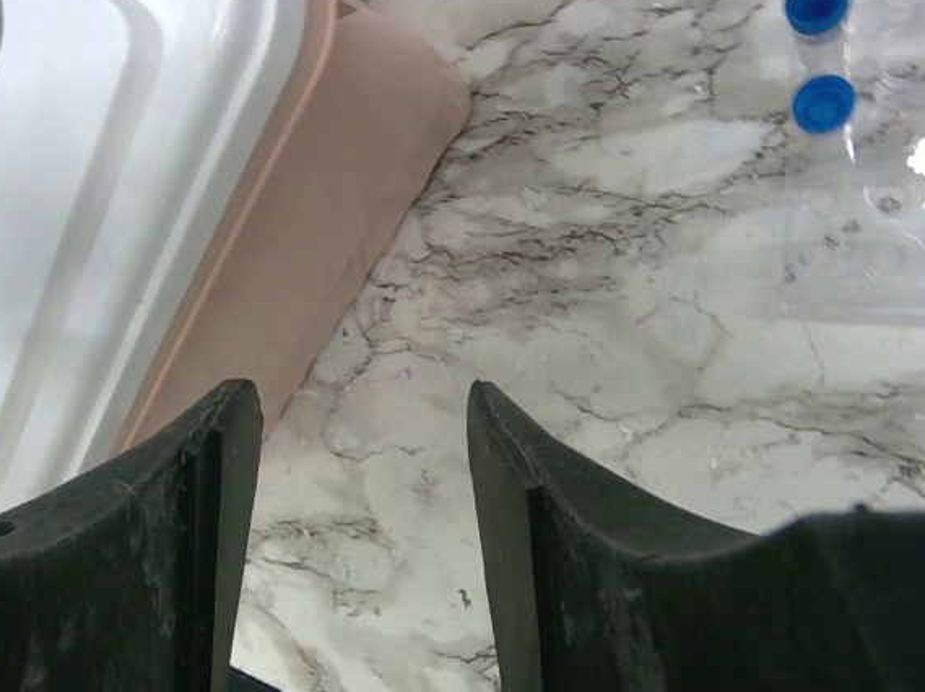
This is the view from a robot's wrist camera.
The gap from the gripper tips to the pink tub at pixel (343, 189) is around 114mm.
The lateral shift required before the jaws line up with the blue-capped tubes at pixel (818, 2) is 104mm to the right.
Along the tool axis, the blue-capped tubes sit beyond the tool tip by 74mm.
